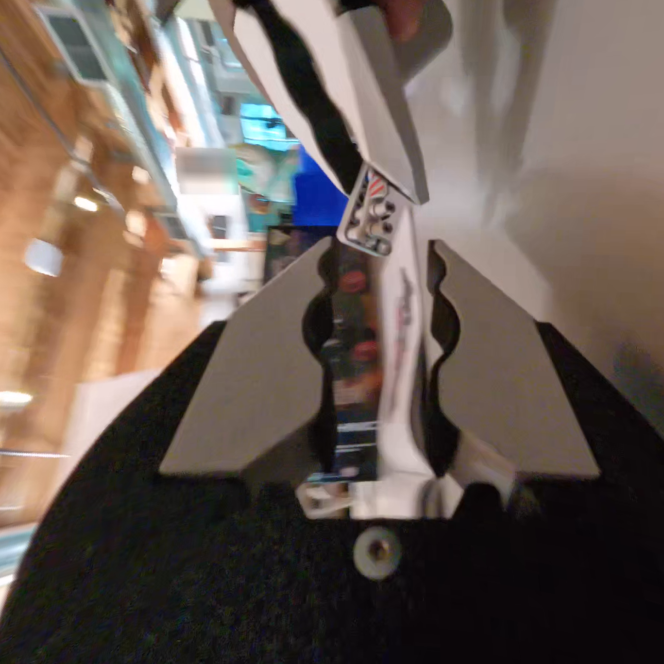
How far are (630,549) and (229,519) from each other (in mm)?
56

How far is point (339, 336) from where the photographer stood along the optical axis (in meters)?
0.455

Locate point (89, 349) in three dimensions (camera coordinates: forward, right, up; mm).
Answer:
(4638, -2538, -121)

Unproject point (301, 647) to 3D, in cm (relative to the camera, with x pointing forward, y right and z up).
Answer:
(4.8, -0.2, -3.3)

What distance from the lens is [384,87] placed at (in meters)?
0.114

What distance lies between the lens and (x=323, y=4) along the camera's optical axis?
0.104m

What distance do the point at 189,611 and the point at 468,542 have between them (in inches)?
1.35

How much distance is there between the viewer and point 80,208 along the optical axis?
4644mm

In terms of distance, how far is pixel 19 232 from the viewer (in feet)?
12.025

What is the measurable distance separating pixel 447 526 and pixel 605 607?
0.76 inches

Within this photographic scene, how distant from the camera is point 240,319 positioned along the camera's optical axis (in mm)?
99

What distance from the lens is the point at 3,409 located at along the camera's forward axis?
3727 mm

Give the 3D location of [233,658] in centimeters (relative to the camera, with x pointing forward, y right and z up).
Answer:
(4.8, -1.0, -3.4)

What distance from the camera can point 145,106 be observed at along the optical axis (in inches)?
167.19

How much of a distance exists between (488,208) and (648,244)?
8.4cm

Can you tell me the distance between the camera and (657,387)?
0.078 metres
